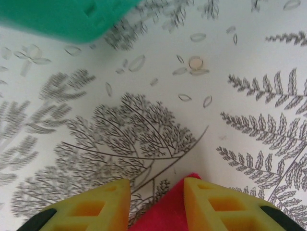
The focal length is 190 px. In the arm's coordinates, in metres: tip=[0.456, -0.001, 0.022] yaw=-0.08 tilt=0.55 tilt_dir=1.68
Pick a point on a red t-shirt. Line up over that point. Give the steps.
Red t-shirt: pixel (165, 211)
Spot straight below the gripper: (158, 184)
Gap right in the image ~ 0.003 m
Gap up in the image ~ -0.014 m
Image right, in the arm's axes = (cos(yaw), sin(yaw)) = (cos(-0.08), sin(-0.08)) = (0.997, -0.080)
Image up, in the arm's axes = (-sin(yaw), cos(yaw)) = (0.080, 0.997)
Move = gap right * image right + gap up * image up = 0.003 * (0.997, -0.080) + (-0.014) * (0.080, 0.997) = (0.002, -0.014) m
Target = tip + move = (0.456, -0.001) + (0.002, -0.014) = (0.458, -0.015) m
Length of the move = sqrt(0.002**2 + (-0.014)**2) = 0.014 m
Lined up already (within 0.02 m)? 0.014 < 0.02, so yes
